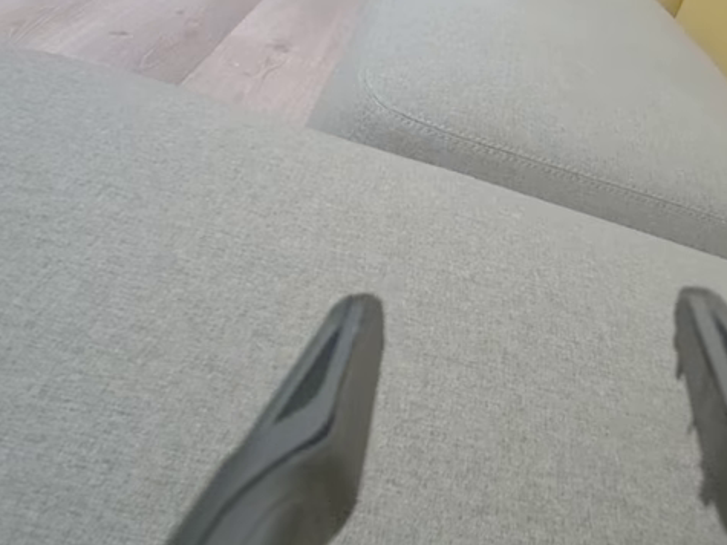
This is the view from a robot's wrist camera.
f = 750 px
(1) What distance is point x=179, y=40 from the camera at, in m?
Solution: 1.464 m.
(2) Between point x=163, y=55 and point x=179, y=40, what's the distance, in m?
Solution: 0.093 m.
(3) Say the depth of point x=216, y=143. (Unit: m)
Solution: 0.427 m.
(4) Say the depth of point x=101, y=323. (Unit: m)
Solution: 0.284 m.
